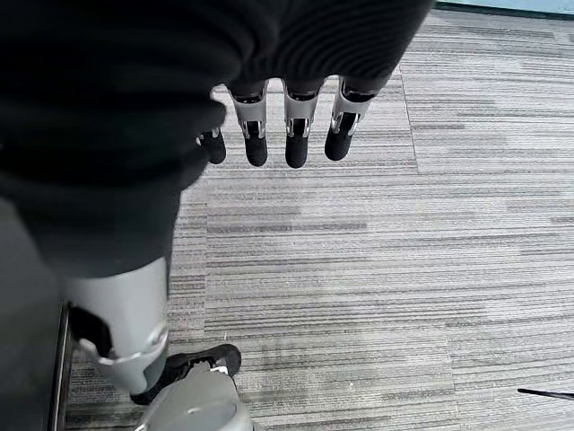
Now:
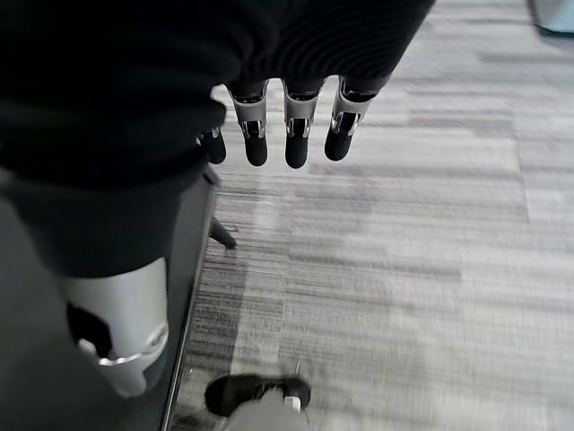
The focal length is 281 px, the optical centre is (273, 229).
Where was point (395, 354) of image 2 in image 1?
[317, 307]
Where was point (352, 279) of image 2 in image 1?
[272, 244]
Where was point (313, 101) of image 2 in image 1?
on the gripper
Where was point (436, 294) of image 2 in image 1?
[348, 247]
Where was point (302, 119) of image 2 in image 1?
on the gripper
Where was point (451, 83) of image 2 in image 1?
hidden
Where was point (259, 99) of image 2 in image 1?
on the gripper
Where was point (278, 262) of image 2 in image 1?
[196, 237]
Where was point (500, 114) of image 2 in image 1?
hidden
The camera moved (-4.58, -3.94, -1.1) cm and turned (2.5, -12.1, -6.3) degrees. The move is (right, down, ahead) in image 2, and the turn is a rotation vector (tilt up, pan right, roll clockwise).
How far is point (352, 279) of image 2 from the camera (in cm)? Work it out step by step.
Match in image 1: (272, 244)
Lens distortion: small
With the camera's turn undone = (272, 244) rotated by (-2.5, 12.1, 6.3) degrees = (330, 260)
Disparity in x = 330 - 352 = -22 px
Pixels from centre = 330 - 273 = 57 px
Depth = (focal length * move right - pixels from centre * move ahead) / disparity = (281 * (-4.58) - 57 * (-1.1)) / (-22) = (-1286.98 - (-62.7)) / (-22) = -1224.28 / (-22) = 55.6 cm
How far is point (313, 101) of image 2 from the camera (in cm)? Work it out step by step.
Match in image 1: it moves with the camera, so can't triangulate
Estimated depth ~ 14.9 cm
